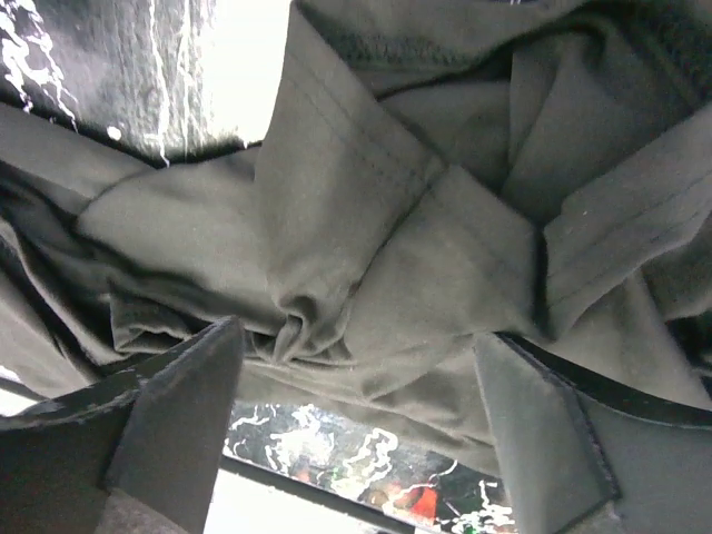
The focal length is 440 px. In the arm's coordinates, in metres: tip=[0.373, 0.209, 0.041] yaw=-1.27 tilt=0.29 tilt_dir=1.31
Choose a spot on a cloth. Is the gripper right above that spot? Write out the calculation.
Cloth: at (473, 169)
Spot straight below the gripper: (359, 316)
Gap right in the image ~ 0.031 m
Gap up in the image ~ 0.050 m
Image right, in the arm's axes = (cos(yaw), sin(yaw)) = (cos(-1.27), sin(-1.27)) = (0.296, -0.955)
Image up, in the arm's axes = (-sin(yaw), cos(yaw)) = (0.955, 0.296)
Move = gap right * image right + gap up * image up = 0.031 * (0.296, -0.955) + 0.050 * (0.955, 0.296) = (0.057, -0.015) m
New position = tip + move = (0.373, 0.209) + (0.057, -0.015) = (0.430, 0.194) m
Distance to move = sqrt(0.057**2 + (-0.015)**2) = 0.059 m
Lined up (within 0.02 m)? 0.059 >= 0.02, so no
